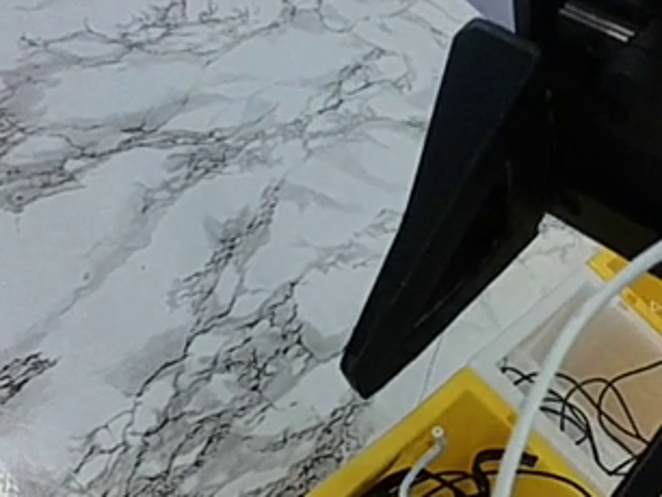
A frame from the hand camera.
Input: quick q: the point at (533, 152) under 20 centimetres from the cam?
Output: Yep.
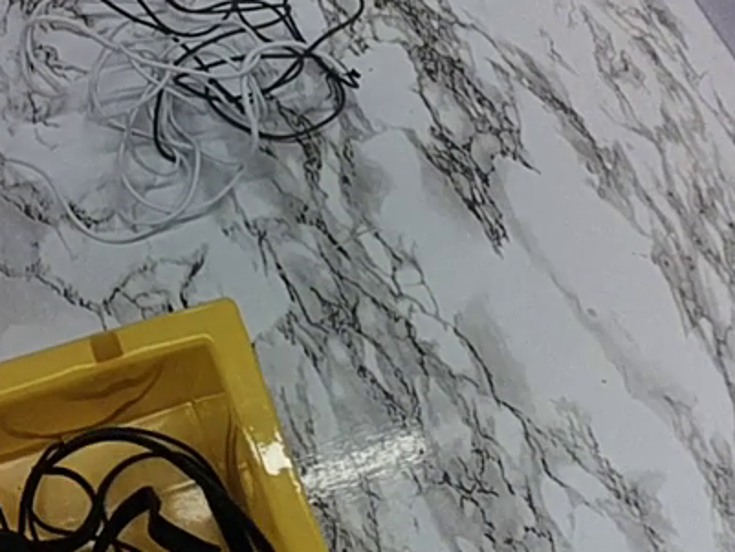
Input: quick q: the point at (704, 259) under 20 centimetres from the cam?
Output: Nope.
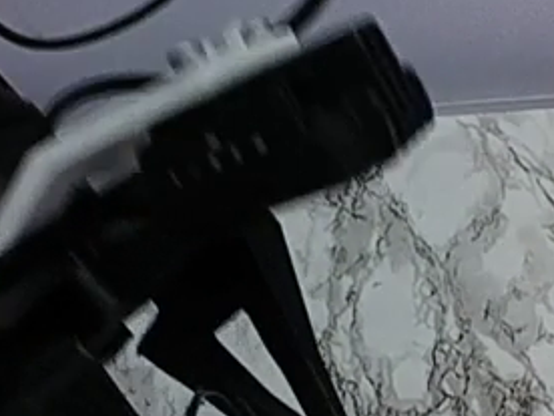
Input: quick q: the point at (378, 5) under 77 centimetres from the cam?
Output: Yep.
